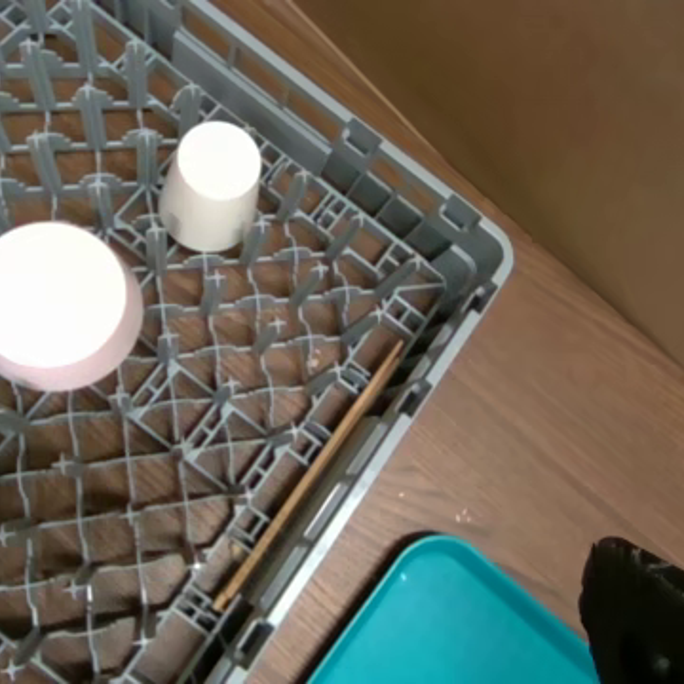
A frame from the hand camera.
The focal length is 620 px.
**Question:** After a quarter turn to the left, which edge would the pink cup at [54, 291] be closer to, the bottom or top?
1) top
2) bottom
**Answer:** 2)

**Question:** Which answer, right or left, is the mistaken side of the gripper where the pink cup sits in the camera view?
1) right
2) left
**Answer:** 1)

